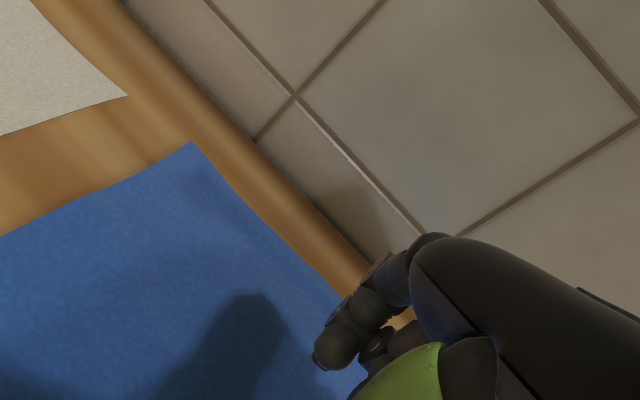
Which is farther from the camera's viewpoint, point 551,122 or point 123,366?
point 551,122

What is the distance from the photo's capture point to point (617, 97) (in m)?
0.274

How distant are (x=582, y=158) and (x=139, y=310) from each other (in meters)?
0.263

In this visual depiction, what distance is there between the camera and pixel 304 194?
1.230 feet

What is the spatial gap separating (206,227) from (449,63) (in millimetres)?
176

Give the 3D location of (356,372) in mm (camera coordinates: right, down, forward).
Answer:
(22, 104, 295)

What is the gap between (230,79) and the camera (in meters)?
0.355

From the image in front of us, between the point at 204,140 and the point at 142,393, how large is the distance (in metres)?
0.175

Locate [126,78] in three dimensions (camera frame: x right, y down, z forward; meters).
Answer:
(-0.125, -0.078, 0.315)

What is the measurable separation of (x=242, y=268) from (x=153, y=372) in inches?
3.27

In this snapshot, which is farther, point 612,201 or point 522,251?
point 522,251

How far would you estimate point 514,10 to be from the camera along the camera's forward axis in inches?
10.77

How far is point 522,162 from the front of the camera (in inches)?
12.10

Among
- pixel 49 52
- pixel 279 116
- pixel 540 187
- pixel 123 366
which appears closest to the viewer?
pixel 123 366

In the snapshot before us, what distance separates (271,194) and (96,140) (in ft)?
0.396

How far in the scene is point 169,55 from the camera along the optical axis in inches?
14.15

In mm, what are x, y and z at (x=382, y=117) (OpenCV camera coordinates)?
(42, -55, 327)

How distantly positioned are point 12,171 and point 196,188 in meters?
0.096

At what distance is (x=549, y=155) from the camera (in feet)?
0.984

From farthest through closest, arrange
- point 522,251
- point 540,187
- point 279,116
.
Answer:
point 279,116 → point 522,251 → point 540,187

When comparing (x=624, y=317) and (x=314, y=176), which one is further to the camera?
(x=314, y=176)

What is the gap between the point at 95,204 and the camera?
23.8 centimetres

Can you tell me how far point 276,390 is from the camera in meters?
0.250
